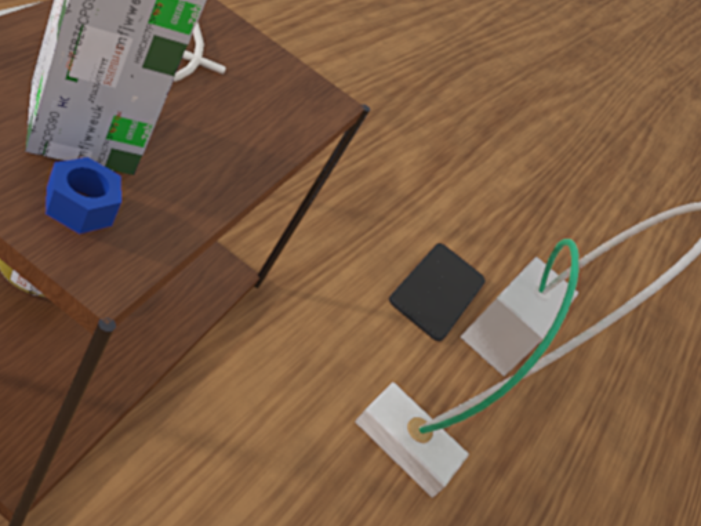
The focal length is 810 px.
Input: ok so the nut @ 86,184 and the phone @ 438,291, which one is further away from the camera in this shot
Reply in plain English.
Output: Comparing how far the nut @ 86,184 and the phone @ 438,291 are from the camera, the farther is the phone.
Input: How much farther from the viewer is the surface at 453,278 than the surface at 233,75? Round it. Reply in plain English.
Output: In this image, the surface at 453,278 is behind the surface at 233,75 by roughly 37 centimeters.
Input: What's the camera depth reading for the surface at 188,58? Round it. Reply in plain English.
Output: Measured from the camera, the surface at 188,58 is 62 centimeters away.
Input: how far away is the surface at 184,296 from the camera in this shot
Round it. Reply in plain English.
Output: The surface at 184,296 sits 77 centimeters from the camera.
Input: Quick one: depth of the surface at 527,2? Round it. Reply in plain English.
Output: Looking through the camera, the surface at 527,2 is about 190 centimeters away.
Input: What's the range from the camera to the surface at 352,167? Round it. Reply in plain English.
Output: The camera sees the surface at 352,167 at a depth of 109 centimeters.
Input: Let me know the depth of the surface at 618,419. Round it. Reply in plain English.
Output: The surface at 618,419 is at a depth of 99 centimeters.
